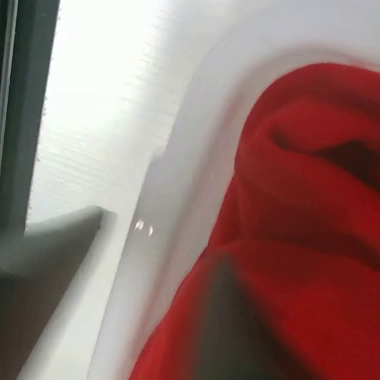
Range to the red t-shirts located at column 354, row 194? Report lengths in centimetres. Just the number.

17.6

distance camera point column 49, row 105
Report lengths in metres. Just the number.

0.238

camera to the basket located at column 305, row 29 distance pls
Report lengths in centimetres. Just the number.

20.2

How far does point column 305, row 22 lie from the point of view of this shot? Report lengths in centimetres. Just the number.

20.2

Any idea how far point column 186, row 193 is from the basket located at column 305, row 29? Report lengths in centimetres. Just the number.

12.0

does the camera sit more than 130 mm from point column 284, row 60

yes

